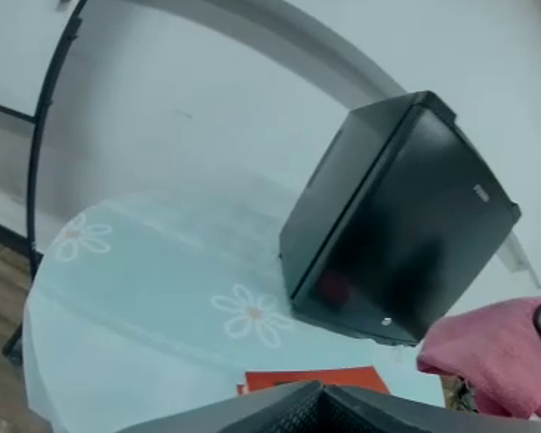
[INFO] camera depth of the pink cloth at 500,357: 7.3 centimeters
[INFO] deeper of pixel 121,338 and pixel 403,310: pixel 403,310
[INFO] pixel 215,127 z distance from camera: 87.0 centimeters
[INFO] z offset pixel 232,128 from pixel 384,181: 55.3 centimeters
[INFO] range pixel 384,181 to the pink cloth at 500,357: 28.7 centimeters
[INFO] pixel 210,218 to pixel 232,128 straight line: 39.4 centimeters
